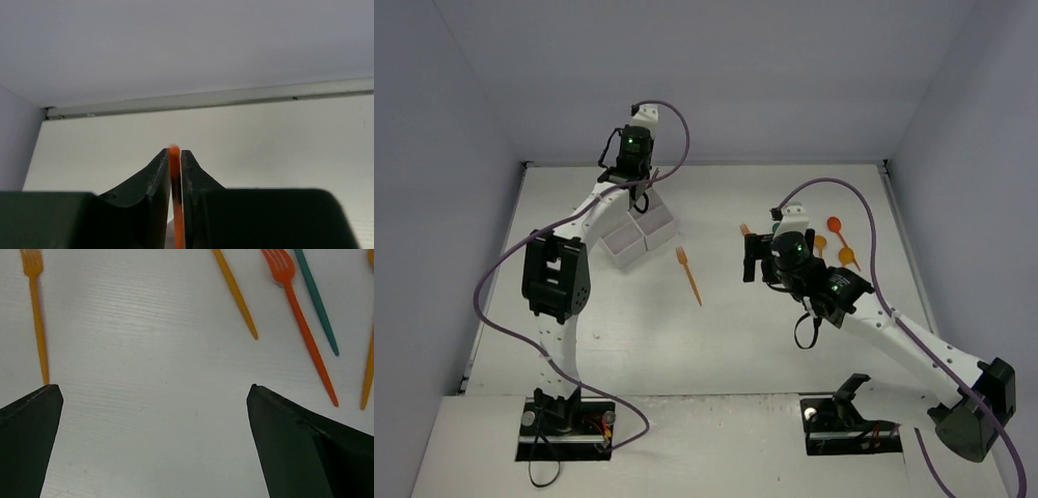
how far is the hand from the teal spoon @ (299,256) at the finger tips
Close to 26.2 cm.
